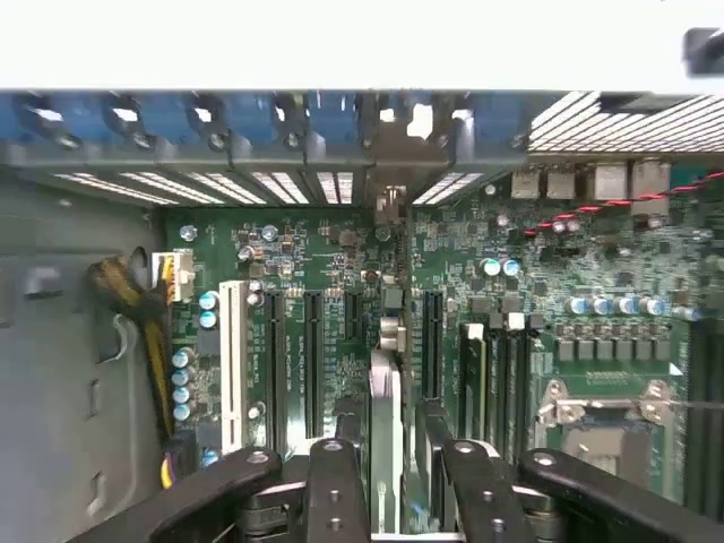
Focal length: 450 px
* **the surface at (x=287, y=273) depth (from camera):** 9.1 inches.
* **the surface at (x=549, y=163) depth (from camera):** 8.2 inches.
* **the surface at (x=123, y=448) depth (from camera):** 7.8 inches.
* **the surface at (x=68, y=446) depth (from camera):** 6.3 inches.
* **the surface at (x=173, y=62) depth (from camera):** 3.1 inches.
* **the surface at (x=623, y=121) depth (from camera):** 5.7 inches.
